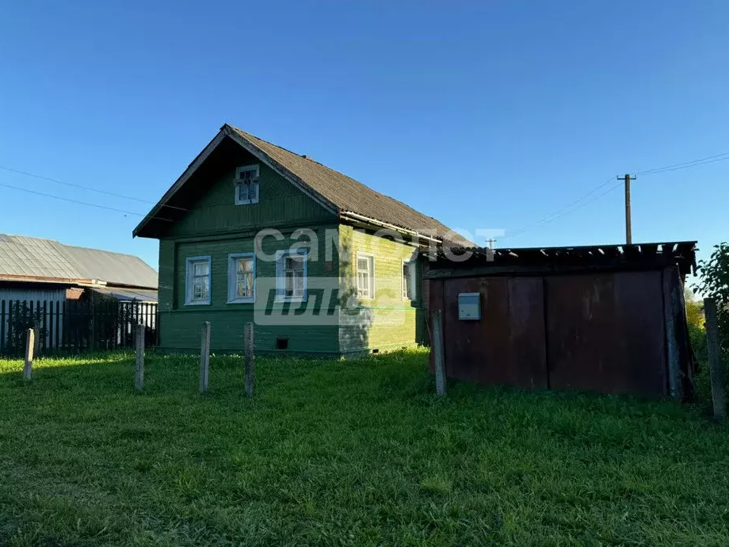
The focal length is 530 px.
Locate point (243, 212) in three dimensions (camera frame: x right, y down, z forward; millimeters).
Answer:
(-3606, -1808, 15976)

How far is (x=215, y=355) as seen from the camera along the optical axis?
14953mm

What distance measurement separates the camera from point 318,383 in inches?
397

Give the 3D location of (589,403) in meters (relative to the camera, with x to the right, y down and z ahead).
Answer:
(3.10, 1.79, 7.30)

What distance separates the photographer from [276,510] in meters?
4.03

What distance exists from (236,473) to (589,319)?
570 cm

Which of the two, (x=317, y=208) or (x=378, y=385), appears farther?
(x=317, y=208)

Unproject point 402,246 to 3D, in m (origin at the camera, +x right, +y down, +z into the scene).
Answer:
(1.31, -0.90, 18.10)

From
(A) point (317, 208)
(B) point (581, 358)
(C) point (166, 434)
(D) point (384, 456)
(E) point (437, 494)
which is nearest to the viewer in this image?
(E) point (437, 494)

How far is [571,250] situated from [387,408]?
3596 millimetres

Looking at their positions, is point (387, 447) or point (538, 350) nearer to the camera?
point (387, 447)

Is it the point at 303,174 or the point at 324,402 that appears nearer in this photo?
the point at 324,402

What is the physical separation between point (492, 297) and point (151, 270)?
33.6 m

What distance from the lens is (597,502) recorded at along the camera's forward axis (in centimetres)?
403

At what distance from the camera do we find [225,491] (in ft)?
14.7

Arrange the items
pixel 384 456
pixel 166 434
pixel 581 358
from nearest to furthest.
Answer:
pixel 384 456 → pixel 166 434 → pixel 581 358

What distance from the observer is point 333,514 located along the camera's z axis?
3.93m

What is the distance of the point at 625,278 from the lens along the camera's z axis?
7876 millimetres

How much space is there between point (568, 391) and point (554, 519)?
460cm

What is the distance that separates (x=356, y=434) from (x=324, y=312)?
8.47 metres

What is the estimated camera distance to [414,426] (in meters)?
6.46

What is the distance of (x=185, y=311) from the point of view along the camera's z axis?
16671 millimetres

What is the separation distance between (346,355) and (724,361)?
9215 mm
